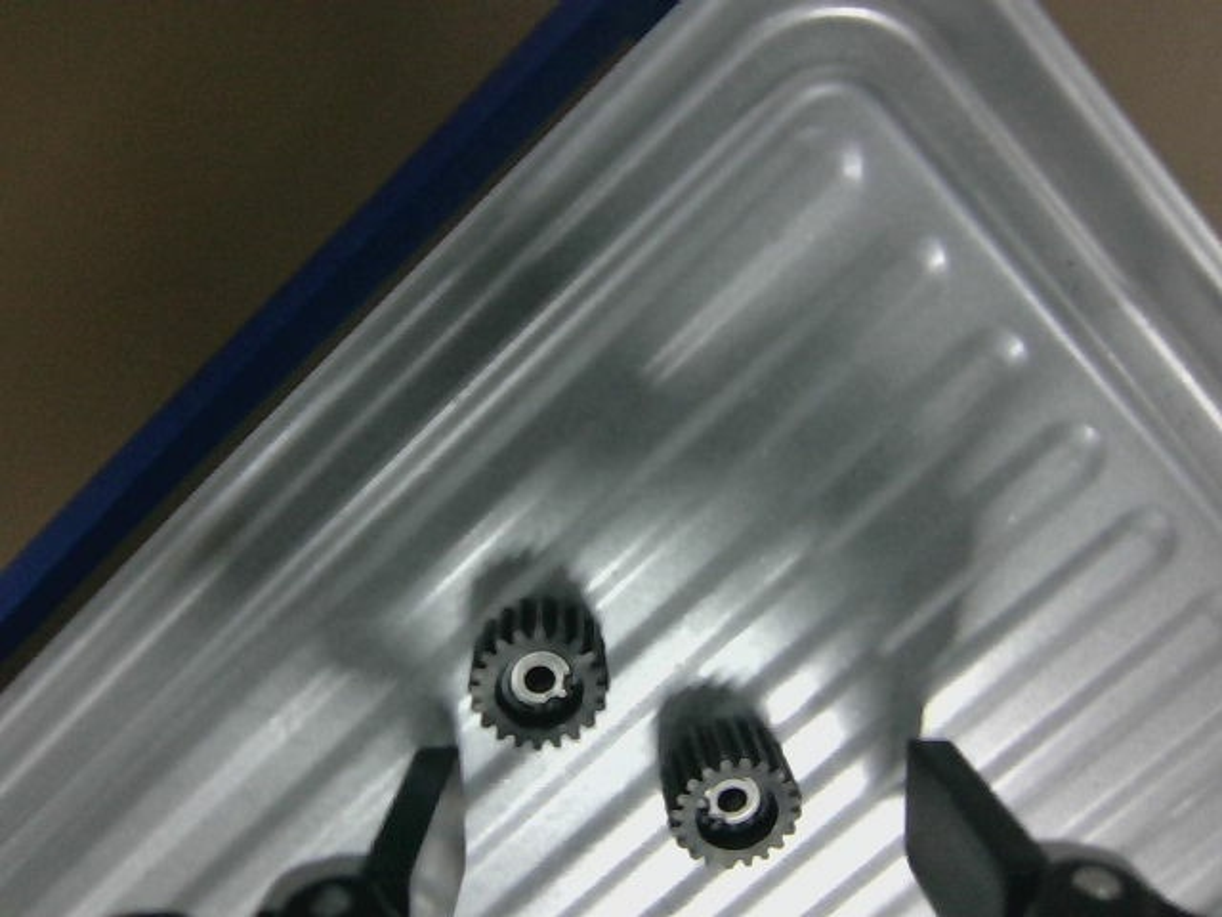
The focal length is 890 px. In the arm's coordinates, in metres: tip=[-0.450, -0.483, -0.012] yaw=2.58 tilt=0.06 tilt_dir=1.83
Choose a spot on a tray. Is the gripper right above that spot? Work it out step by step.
Tray: pixel (860, 365)
Spot straight below the gripper: (680, 778)
Gap right in the picture ≈ 0.028 m
Gap up in the picture ≈ 0.074 m
Picture right, in the arm's axes = (cos(yaw), sin(yaw)) = (cos(2.58), sin(2.58)) = (-0.846, 0.533)
Picture up, in the arm's axes = (-sin(yaw), cos(yaw)) = (-0.533, -0.846)
Move = gap right · picture right + gap up · picture up = 0.028 · (-0.846, 0.533) + 0.074 · (-0.533, -0.846) = (-0.063, -0.048) m
New position = tip + move = (-0.450, -0.483) + (-0.063, -0.048) = (-0.513, -0.531) m
Length of the move = √((-0.063)² + (-0.048)²) = 0.079 m
Lined up (within 0.02 m)? 0.079 ≥ 0.02, so no
